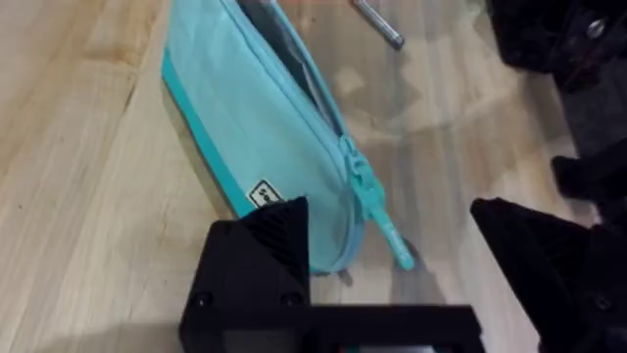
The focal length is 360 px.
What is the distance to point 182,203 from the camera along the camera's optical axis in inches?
10.28

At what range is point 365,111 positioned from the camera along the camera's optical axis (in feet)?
1.122

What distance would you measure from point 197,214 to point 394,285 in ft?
0.515

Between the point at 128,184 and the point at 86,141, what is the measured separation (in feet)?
0.158

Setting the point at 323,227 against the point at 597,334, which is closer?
the point at 597,334

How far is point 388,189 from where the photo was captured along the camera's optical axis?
0.309 m

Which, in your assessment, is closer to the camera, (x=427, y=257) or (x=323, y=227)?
(x=323, y=227)

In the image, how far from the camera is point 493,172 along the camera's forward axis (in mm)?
347

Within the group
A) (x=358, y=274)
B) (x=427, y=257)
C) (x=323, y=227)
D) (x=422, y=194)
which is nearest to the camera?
(x=323, y=227)

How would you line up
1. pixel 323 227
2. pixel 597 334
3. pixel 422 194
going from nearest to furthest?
pixel 597 334, pixel 323 227, pixel 422 194

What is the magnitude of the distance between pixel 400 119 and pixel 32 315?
1.045ft

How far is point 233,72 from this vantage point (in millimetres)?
226

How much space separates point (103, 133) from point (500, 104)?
1.274 feet

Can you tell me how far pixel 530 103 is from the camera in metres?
0.404

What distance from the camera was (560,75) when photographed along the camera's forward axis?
1.453 ft

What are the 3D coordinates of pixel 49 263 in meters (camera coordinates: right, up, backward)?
(-0.164, -0.052, -0.224)

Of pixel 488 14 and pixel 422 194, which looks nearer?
pixel 422 194

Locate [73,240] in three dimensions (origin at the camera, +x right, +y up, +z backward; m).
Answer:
(-0.155, -0.040, -0.233)

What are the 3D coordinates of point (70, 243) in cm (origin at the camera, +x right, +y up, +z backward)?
(-15.7, -4.1, -23.2)

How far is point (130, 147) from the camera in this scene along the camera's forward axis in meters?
0.271

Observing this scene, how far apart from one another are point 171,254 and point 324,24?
0.282 metres

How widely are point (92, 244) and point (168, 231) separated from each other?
47 millimetres

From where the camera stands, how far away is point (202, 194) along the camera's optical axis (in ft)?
0.878
